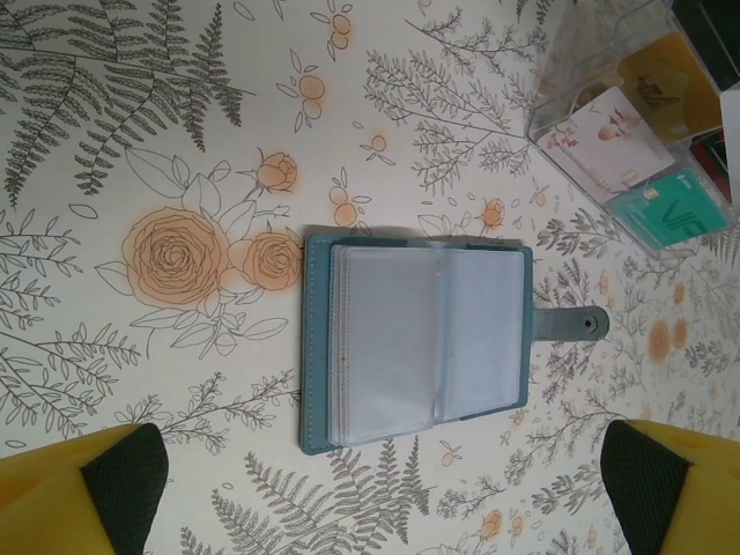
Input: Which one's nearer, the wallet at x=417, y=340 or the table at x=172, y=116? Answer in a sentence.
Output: Weighing the wallet at x=417, y=340 against the table at x=172, y=116 for camera distance, the nearer is the table.
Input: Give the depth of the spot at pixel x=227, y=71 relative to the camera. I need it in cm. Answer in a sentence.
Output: Along the camera's viewing axis, the spot at pixel x=227, y=71 is 18.9 cm out.
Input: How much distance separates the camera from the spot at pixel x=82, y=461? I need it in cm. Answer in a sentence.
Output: From the lens, the spot at pixel x=82, y=461 is about 7.3 cm away.
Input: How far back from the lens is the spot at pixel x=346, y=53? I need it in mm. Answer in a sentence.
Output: Seen from the camera, the spot at pixel x=346, y=53 lies at a depth of 219 mm.
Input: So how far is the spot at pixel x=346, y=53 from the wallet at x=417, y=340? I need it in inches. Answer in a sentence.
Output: The distance of the spot at pixel x=346, y=53 from the wallet at x=417, y=340 is about 5.8 in.
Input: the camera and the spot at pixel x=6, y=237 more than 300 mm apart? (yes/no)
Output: No
